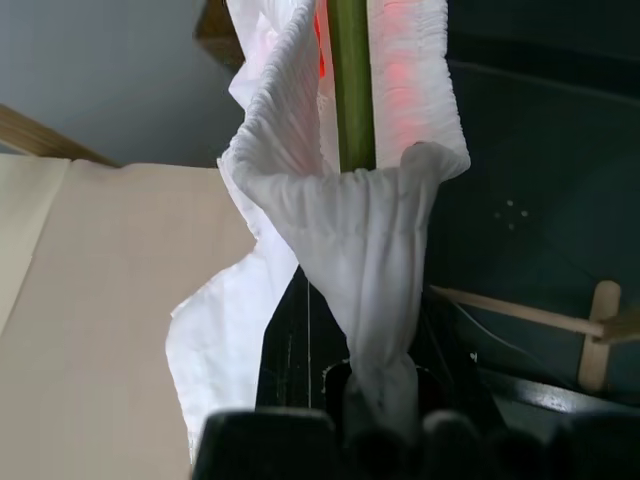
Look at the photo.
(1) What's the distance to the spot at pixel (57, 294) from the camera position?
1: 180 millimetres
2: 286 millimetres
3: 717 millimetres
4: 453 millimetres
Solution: 4: 453 millimetres
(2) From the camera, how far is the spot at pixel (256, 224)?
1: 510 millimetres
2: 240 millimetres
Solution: 2: 240 millimetres
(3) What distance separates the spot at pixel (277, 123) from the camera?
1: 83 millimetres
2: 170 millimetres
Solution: 1: 83 millimetres
